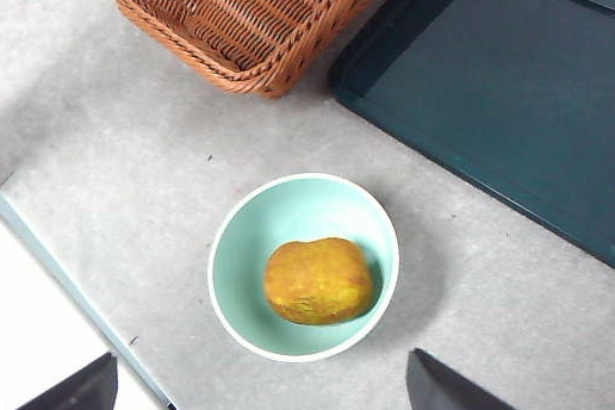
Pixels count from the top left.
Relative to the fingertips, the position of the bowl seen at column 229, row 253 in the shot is higher.
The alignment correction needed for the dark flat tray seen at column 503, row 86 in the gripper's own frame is 168 mm right and 35 mm up.
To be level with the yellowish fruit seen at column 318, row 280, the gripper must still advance 194 mm.
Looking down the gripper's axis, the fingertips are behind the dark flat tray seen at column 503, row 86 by 286 mm.
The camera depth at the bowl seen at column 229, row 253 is 349 mm.
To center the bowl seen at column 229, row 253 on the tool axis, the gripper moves 22 mm left and 63 mm down.
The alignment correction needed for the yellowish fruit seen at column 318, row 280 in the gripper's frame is 34 mm right and 71 mm down.
